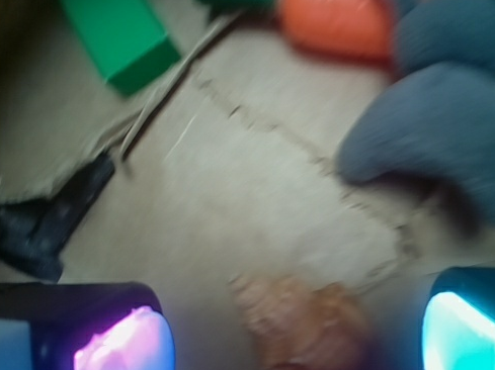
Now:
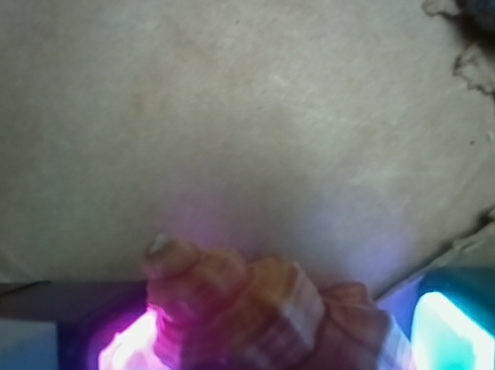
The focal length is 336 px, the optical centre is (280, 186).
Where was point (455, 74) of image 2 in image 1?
[343, 201]
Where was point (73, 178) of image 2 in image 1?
[164, 276]
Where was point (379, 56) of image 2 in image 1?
[303, 199]
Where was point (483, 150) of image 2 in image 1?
[366, 237]
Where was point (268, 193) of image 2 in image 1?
[258, 273]
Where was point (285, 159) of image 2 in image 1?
[264, 255]
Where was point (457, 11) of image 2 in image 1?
[337, 171]
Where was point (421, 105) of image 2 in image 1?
[328, 219]
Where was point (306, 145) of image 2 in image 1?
[273, 247]
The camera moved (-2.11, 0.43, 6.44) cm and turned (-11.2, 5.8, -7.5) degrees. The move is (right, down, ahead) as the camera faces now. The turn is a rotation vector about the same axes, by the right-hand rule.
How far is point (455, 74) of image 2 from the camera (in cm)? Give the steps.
Same point in image 1: (343, 201)
Lens distortion: small
Corrected for the turn = (343, 201) rotated by (11.2, -5.8, 7.5) degrees = (311, 141)
Shift in x = 311 - 455 = -144 px
Pixels from centre = 311 - 280 = 31 px
Depth = (focal length · move right - pixels from centre · move ahead) / shift = (336 · (-2.11) - 31 · 6.44) / (-144) = (-708.96 - 199.64) / (-144) = -908.6 / (-144) = 6.3 cm
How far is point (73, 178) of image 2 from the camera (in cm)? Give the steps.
Same point in image 1: (164, 276)
Lens distortion: too large to triangulate
Depth by eye ≈ 5.9 cm
